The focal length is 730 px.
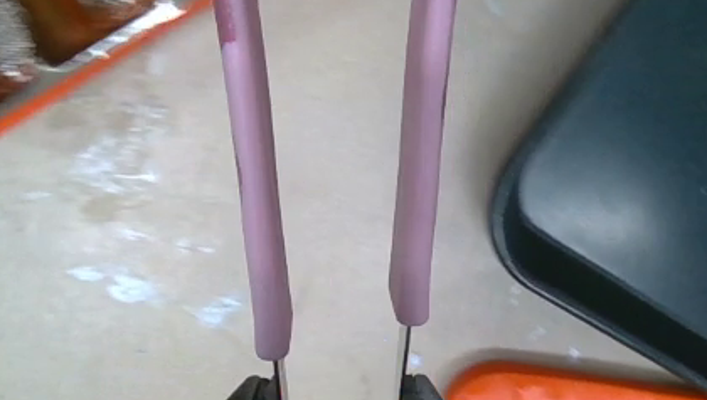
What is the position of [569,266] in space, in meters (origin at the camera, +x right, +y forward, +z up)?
(0.088, 0.291, -0.027)

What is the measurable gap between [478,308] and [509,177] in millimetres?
74

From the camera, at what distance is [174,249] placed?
292 millimetres

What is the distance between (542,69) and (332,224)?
0.099m

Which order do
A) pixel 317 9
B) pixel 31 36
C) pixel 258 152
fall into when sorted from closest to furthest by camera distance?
pixel 258 152
pixel 31 36
pixel 317 9

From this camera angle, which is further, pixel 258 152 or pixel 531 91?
pixel 531 91

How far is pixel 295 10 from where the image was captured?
0.851 feet

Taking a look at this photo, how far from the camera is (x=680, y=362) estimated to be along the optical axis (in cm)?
29.1

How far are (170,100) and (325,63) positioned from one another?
0.190 ft

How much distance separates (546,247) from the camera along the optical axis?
289mm

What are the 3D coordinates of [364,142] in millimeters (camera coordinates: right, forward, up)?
(4, 277, 21)

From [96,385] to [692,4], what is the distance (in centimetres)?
28.5

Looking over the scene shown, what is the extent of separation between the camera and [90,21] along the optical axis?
9.91 inches

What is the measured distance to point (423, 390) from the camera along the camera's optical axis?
127mm

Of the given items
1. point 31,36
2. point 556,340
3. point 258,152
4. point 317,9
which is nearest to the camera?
point 258,152

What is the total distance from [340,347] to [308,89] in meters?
0.112

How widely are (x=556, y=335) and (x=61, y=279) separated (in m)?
0.210

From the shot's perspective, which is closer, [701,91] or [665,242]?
[701,91]

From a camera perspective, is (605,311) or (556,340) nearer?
(605,311)

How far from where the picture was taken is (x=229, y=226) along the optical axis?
289 mm

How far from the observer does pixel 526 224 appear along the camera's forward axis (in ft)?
0.943

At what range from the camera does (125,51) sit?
8.17 inches

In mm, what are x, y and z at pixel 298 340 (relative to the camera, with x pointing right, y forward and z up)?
(-23, 309, -61)
